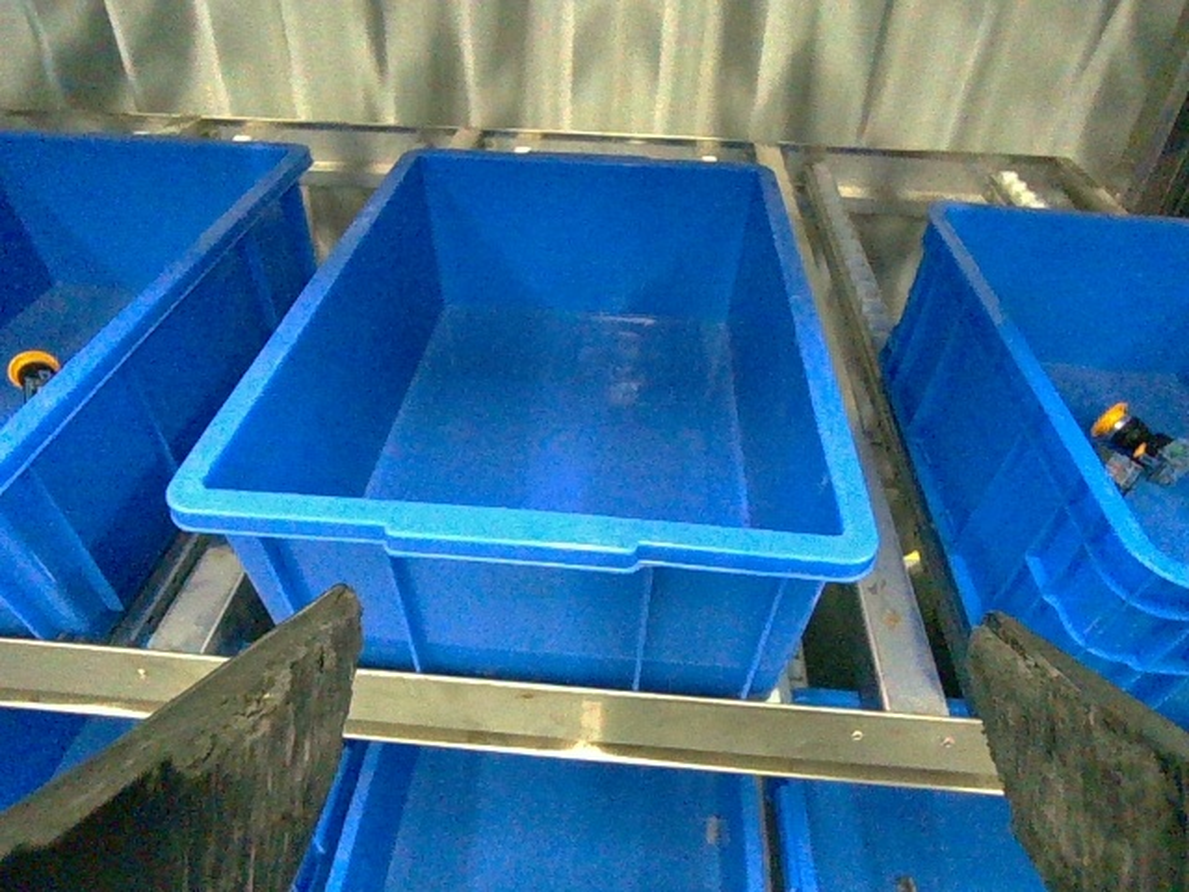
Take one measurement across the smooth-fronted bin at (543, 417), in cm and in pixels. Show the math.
Actual size ≈ 34.0 cm
Opposite edges: (236, 391), (849, 439)
Apparent size = sqrt((849 - 236)^2 + (439 - 391)^2) = 615 px
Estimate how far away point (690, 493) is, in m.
0.604
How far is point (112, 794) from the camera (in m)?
0.061
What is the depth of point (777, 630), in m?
0.401
